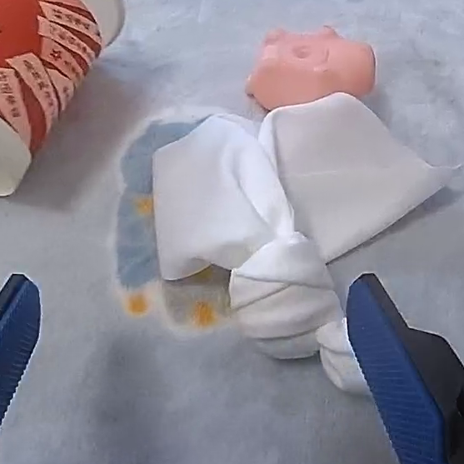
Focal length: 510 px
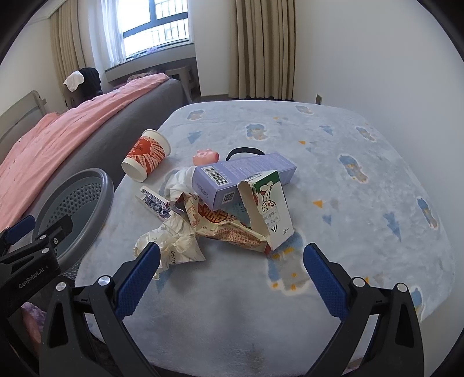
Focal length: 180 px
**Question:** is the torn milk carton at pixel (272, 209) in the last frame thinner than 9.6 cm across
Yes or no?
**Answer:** yes

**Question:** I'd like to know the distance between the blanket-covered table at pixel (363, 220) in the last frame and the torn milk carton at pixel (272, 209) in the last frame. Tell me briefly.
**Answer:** Somewhere around 16.1 cm.

